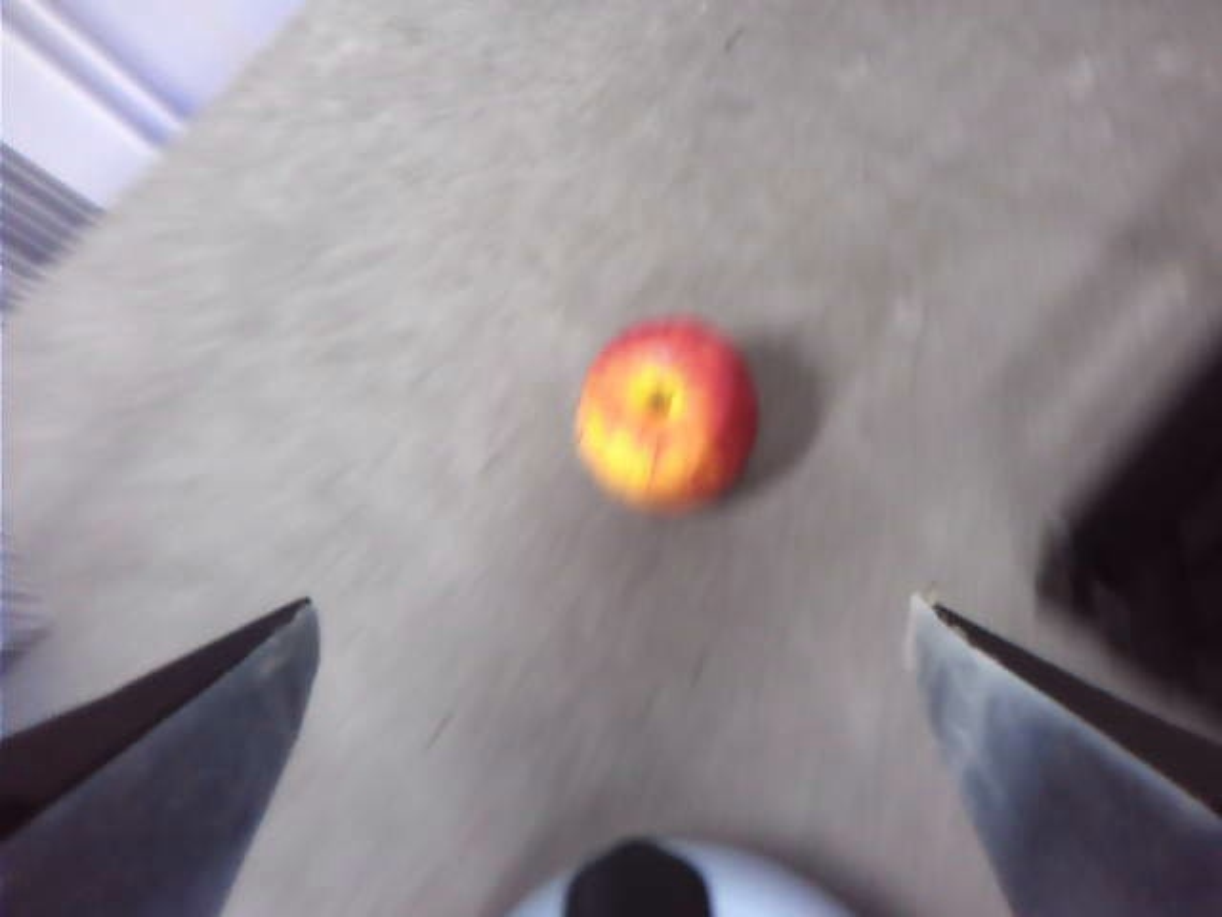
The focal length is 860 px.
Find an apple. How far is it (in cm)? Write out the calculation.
Position in the image: (669, 415)
Endpoints: (667, 319), (667, 511)
Apparent size = 511 − 319 = 192 px
True size ≈ 7.5 cm
Depth = focal length × true size ÷ apparent size = 860 × 7.5 ÷ 192 = 33.6 cm
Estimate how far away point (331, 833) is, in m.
0.374
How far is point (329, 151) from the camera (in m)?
0.551
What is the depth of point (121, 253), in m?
0.598
